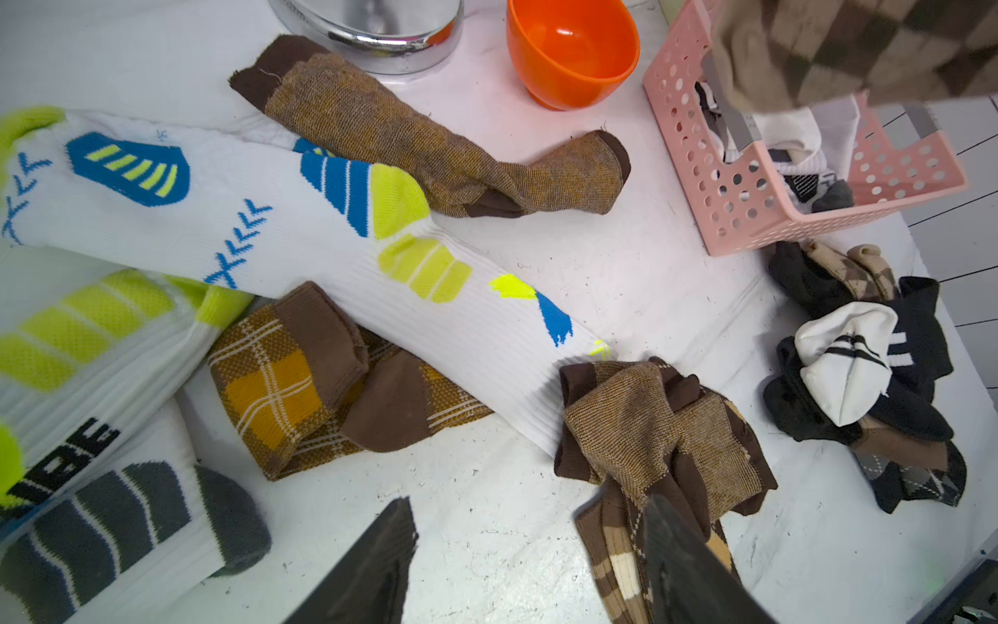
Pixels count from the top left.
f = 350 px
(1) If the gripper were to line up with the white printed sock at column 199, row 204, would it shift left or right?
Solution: left
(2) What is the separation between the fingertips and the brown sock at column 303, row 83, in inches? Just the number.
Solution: 9.5
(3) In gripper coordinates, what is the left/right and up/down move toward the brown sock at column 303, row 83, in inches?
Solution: 4.9 left, 4.2 up
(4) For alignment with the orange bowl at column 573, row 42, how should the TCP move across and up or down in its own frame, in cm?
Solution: 5.1 right, 14.8 up
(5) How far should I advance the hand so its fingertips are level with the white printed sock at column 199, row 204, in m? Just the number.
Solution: 0.124
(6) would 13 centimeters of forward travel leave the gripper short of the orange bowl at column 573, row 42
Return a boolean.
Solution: True
